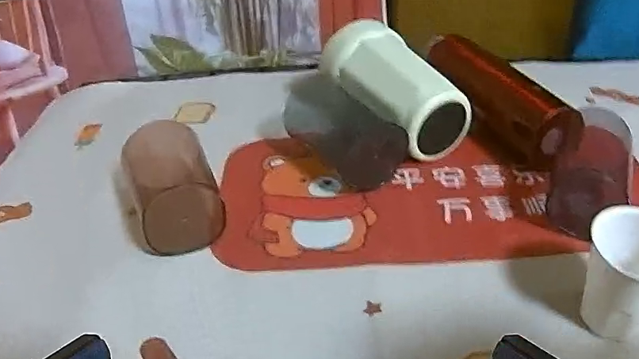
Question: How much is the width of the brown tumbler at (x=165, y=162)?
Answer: 59 millimetres

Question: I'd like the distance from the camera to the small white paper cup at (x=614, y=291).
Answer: 305 millimetres

